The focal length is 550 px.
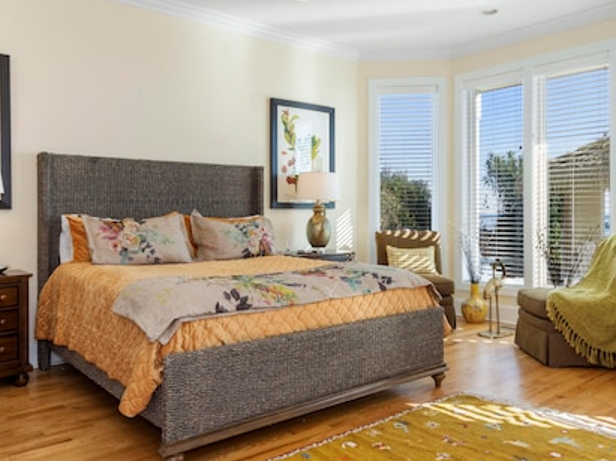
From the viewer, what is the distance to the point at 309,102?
5617 mm

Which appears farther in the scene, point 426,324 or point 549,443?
point 426,324

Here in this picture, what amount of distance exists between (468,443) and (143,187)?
297 centimetres

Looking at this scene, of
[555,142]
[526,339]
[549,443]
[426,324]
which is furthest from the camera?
[555,142]

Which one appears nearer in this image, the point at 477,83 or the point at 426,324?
the point at 426,324

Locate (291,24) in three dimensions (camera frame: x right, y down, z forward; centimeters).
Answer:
(-16, -194, 509)

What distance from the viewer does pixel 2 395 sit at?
131 inches

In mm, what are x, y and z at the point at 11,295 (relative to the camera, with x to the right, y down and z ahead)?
(-1857, 406, 3414)

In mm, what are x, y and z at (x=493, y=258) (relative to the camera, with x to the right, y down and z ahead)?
(1917, 280, 5800)

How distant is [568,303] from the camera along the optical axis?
161 inches

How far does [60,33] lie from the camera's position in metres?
3.96

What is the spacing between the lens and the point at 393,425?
2.96 meters

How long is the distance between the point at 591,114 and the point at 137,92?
3978 millimetres

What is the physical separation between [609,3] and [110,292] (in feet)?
15.2

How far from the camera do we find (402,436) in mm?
2821

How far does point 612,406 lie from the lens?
3330 mm

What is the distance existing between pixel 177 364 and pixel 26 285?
1655mm

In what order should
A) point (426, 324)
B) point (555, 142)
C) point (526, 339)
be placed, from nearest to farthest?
point (426, 324) → point (526, 339) → point (555, 142)

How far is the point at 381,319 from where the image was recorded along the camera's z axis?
10.7 feet

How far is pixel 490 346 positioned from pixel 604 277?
1040 mm

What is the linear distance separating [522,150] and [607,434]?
325 centimetres

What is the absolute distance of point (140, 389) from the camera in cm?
240
